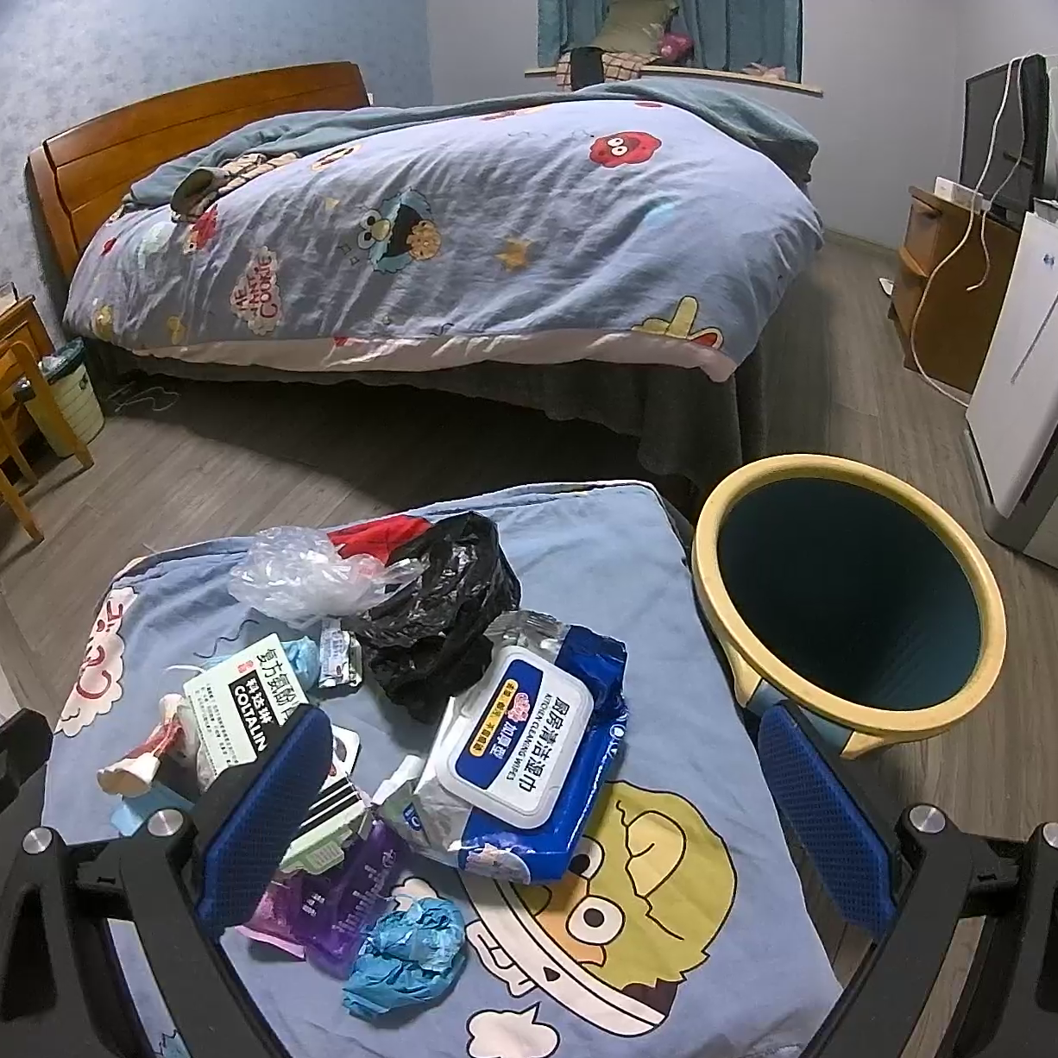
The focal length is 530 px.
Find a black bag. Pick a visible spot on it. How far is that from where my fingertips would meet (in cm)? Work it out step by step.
Where the fingertips would meet: pixel (549, 711), depth: about 12.9 cm
Black bag: pixel (425, 645), depth: about 28.0 cm
Ahead = object depth - fingertip depth = 28.0 - 12.9 = 15.1 cm
Right of the fingertips: about -6.6 cm
Down from the fingertips: about 0.6 cm
Straight-line distance = sqrt(ahead^2 + right^2 + down^2) = sqrt(15.1^2 + (-6.6)^2 + 0.6^2) = 16.5 cm
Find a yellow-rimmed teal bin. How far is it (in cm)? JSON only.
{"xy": [847, 597], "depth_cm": 47.1}
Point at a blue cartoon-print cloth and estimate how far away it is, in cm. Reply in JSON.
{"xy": [674, 960], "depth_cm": 20.7}
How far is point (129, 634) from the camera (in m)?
0.343
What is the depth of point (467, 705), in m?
0.265
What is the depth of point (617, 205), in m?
0.432
